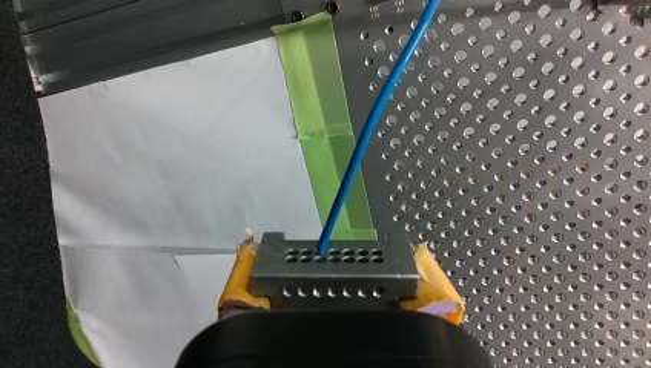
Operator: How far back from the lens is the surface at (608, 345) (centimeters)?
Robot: Approximately 41.5 centimeters.
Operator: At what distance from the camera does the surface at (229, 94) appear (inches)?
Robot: Approximately 16.5 inches.
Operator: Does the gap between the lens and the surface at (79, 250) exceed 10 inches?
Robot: Yes.
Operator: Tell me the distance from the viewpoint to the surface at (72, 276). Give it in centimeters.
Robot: Approximately 57.6 centimeters.
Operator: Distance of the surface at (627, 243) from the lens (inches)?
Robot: Approximately 14.9 inches.
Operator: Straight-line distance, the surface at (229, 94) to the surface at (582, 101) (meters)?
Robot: Approximately 0.288 meters.
